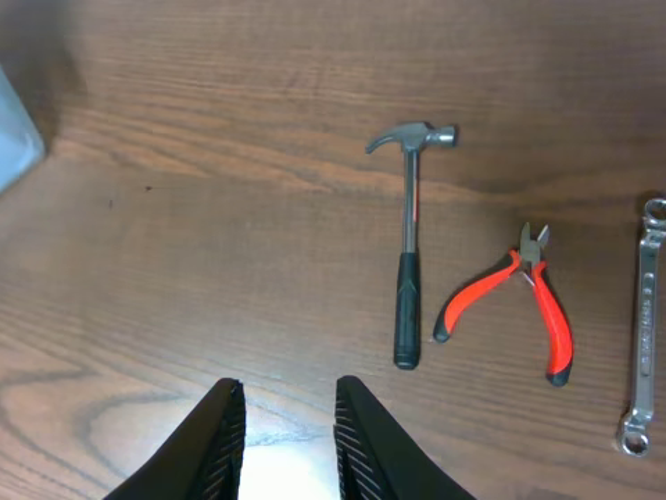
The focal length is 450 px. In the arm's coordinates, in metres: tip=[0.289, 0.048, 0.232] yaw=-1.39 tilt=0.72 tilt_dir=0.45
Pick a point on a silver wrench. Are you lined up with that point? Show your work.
Silver wrench: at (633, 436)
Going straight down, the gripper lands at: (357, 381)
Error right in the picture ≈ 0.169 m
Error up in the picture ≈ -0.031 m
Picture right, in the arm's axes = (cos(yaw), sin(yaw)) = (cos(-1.39), sin(-1.39)) = (0.180, -0.984)
Picture up, in the arm's axes = (-sin(yaw), cos(yaw)) = (0.984, 0.180)
Move = error right × picture right + error up × picture up = 0.169 × (0.180, -0.984) + (-0.031) × (0.984, 0.180) = (0.000, -0.172) m
New position = tip + move = (0.289, 0.048) + (0.000, -0.172) = (0.289, -0.124) m
Distance to move = √(0.000² + (-0.172)²) = 0.172 m
Lined up (within 0.02 m)? 0.172 ≥ 0.02, so no
